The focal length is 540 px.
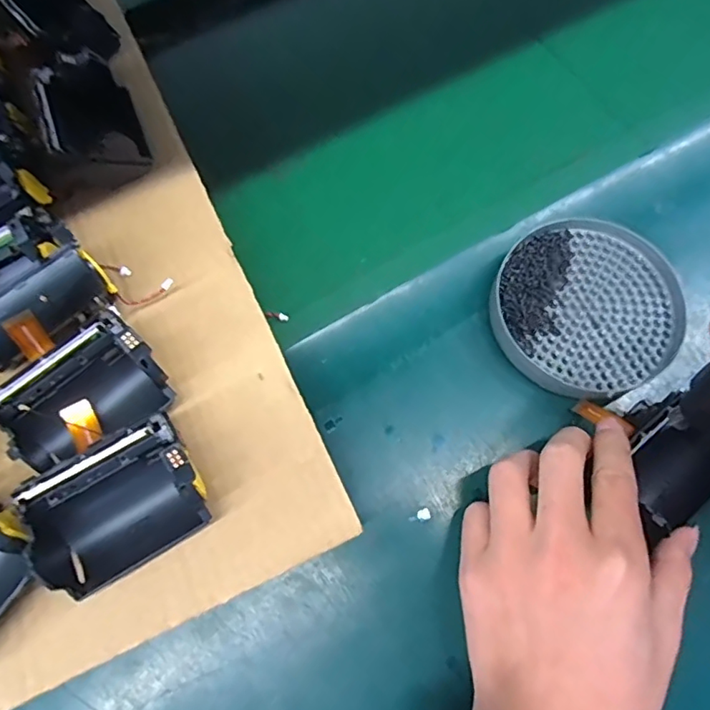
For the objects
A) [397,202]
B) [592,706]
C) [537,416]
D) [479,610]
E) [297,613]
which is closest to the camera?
[592,706]

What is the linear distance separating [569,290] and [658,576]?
0.554 ft

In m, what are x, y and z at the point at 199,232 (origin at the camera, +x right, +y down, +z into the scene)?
(-0.091, -0.072, 0.317)

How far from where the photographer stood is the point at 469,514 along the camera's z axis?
0.285 metres

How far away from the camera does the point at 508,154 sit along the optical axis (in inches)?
16.04

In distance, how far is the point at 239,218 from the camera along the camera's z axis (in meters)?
0.387

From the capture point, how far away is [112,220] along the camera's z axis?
320 mm

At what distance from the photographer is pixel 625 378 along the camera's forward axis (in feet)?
1.063

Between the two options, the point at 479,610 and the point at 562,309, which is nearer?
the point at 479,610

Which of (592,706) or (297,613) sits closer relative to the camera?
(592,706)

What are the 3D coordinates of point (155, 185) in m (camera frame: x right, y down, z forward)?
(-0.121, -0.103, 0.330)

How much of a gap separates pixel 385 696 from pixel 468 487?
11.6 centimetres

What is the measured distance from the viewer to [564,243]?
1.155ft

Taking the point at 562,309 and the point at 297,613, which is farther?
the point at 562,309

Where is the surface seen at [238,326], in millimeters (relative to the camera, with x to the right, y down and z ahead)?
(-63, -15, 295)

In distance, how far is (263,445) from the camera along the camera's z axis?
269 millimetres

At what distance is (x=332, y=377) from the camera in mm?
328

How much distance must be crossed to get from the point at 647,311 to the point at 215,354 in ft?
0.864

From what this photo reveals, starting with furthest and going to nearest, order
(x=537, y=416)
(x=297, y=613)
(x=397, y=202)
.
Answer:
(x=397, y=202) > (x=537, y=416) > (x=297, y=613)

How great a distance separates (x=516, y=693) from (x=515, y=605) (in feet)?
0.114

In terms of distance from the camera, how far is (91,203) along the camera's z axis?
32.3 centimetres

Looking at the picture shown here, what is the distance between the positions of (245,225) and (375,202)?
95 millimetres

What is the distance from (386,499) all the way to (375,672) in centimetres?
8.7
